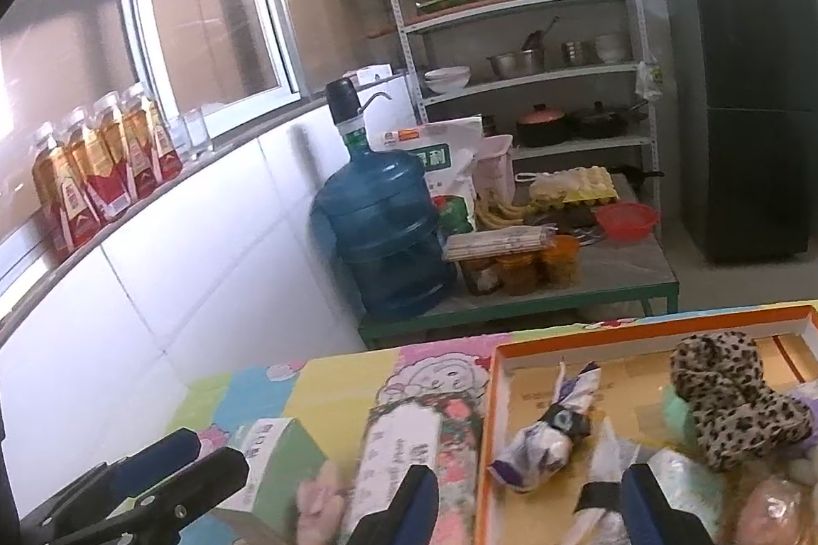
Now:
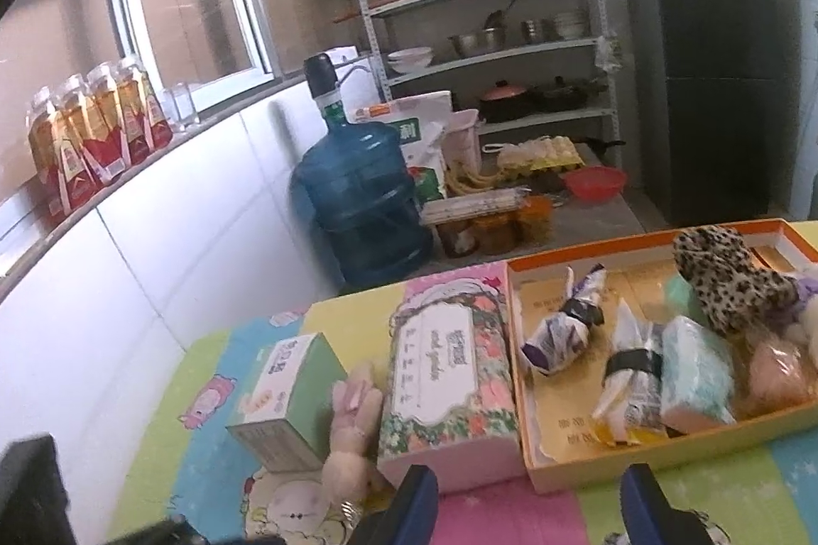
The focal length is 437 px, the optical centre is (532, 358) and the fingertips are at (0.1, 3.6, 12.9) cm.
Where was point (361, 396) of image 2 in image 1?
[324, 501]
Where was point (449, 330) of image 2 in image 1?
[414, 442]
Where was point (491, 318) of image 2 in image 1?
[462, 429]
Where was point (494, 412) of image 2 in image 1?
out of view
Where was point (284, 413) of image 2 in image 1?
[251, 506]
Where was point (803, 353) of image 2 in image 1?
[805, 498]
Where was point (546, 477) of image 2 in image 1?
out of view
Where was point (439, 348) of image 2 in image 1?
[400, 463]
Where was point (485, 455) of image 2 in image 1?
out of view
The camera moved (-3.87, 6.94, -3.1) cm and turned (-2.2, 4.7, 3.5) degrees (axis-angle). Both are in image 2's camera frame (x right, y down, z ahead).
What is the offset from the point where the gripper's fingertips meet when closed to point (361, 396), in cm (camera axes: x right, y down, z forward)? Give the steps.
Same point in image 1: (324, 501)
Lens distortion: too large to triangulate
Depth by eye: about 28.1 cm
Right of the camera: about -11.6 cm
Down from the camera: about 2.6 cm
Offset = (right, down, depth) - fingertips = (-11.6, 2.6, 28.1) - (0.1, 3.6, 12.9) = (-11.7, -1.0, 15.2) cm
Between the fingers? no
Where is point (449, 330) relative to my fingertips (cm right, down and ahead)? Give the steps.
Same point in image 1: (414, 442)
Lens distortion: small
Without the rotation = (414, 442) rotated by (2.2, -4.7, -3.5) degrees = (381, 435)
Parallax in y = 435 - 330 = 105 px
Pixels from centre = 435 - 358 = 77 px
Depth = (focal length * move down - pixels from centre * move ahead) / parallax = (437 * 6.94 - 77 * (-3.1)) / 105 = (3032.78 - (-238.7)) / 105 = 3271.48 / 105 = 31.2 cm
Right of the camera = (x - centre x) * depth / focal length = (449 - 532) * 31.2 / 437 = -5.9 cm
Down from the camera = (y - centre y) * depth / focal length = (330 - 358) * 31.2 / 437 = -2.0 cm
Offset = (right, down, depth) - fingertips = (-5.9, -2.0, 31.2) - (0.1, 3.6, 12.9) = (-6.0, -5.6, 18.3) cm
Between the fingers? no
